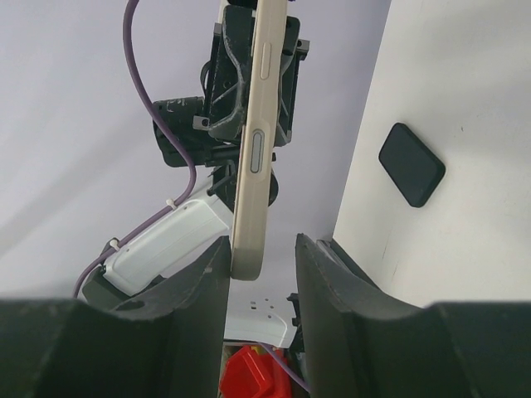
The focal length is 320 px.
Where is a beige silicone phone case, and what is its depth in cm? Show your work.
Position in the image: (271, 12)
Edges: (242, 138), (273, 141)
Span in the image = √((273 - 242)² + (141 - 138)²) = 31 px
Real span ≈ 1.3 cm
Depth = focal length × real span / span in the image = 320 × 1.3 / 31 = 13.4 cm
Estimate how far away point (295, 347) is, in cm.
49.8
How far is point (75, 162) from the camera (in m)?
0.678
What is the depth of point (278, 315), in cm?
49.2
